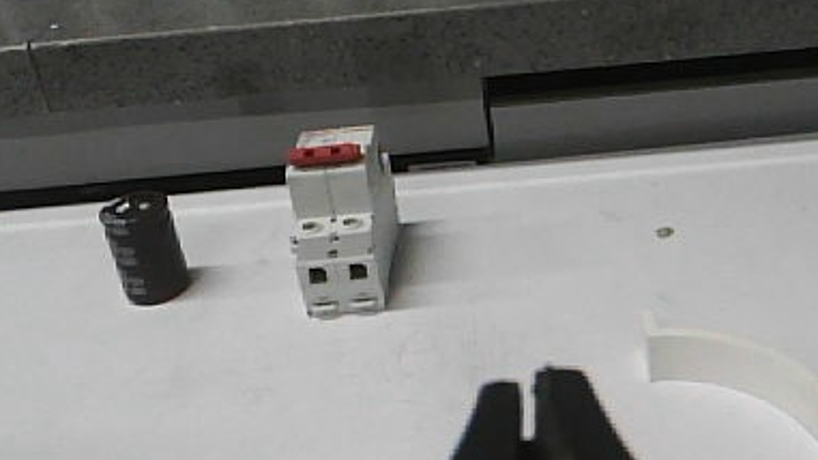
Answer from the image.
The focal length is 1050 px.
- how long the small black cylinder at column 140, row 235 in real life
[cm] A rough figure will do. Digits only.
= 5
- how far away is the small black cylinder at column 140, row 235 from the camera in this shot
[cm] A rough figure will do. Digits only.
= 48
